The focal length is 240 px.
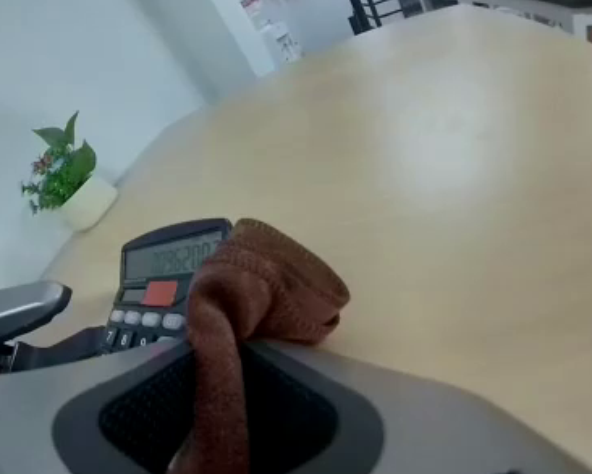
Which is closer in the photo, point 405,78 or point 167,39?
point 405,78

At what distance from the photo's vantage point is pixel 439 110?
21.9 cm

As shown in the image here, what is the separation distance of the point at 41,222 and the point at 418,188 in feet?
2.257

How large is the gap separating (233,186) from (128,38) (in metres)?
0.974

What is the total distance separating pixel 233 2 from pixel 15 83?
4.291 ft

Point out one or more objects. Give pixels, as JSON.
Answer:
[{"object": "cloth", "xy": [253, 277]}]

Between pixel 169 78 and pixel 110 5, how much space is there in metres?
0.408

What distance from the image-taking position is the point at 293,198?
0.218m

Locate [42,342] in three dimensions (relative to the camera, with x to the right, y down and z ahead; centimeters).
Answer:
(-32.0, 15.6, 20.1)

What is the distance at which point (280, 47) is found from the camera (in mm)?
1560

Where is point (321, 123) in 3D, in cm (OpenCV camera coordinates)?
(3.6, -13.8, 28.9)

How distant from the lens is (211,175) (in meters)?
0.314

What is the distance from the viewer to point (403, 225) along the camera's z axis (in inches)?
6.31

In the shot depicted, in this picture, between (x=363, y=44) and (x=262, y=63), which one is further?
(x=262, y=63)

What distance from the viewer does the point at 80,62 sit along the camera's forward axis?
0.438 meters

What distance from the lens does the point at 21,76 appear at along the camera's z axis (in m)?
0.279

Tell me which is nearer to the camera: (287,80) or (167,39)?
(287,80)

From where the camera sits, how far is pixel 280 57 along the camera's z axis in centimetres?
157.6
